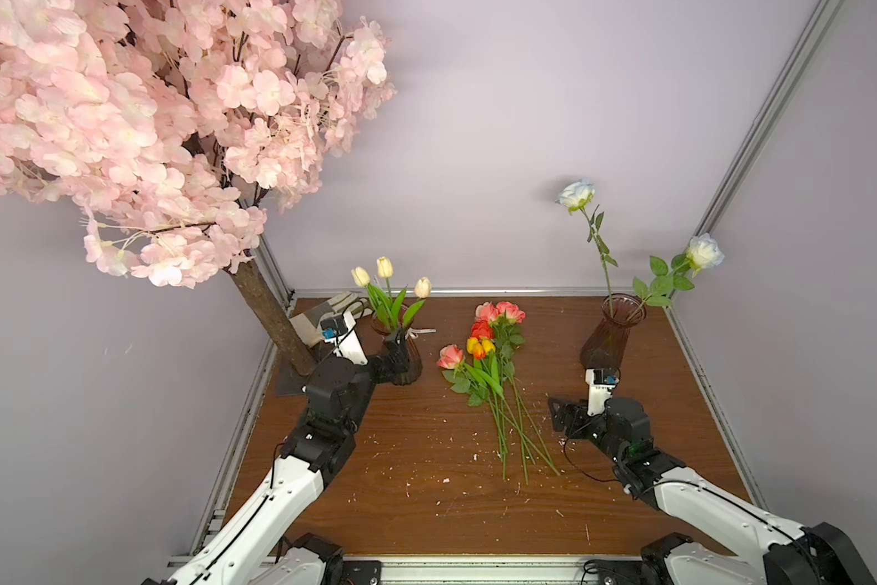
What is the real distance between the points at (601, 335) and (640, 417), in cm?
34.4
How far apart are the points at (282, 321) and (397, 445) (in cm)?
38.3
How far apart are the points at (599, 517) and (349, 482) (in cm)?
52.9
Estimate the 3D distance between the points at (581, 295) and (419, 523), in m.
0.791
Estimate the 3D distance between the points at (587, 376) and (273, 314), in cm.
67.0
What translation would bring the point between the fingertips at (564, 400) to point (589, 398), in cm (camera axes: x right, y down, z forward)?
2.0, -1.9, -9.7
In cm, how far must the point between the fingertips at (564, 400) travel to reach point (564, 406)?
10.2
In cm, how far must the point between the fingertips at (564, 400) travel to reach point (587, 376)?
10.2
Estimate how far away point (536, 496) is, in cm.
85.5
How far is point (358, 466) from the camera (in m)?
0.896
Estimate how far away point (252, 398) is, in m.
1.067
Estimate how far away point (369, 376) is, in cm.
66.1
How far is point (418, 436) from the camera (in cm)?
94.3
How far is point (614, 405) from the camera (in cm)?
68.2
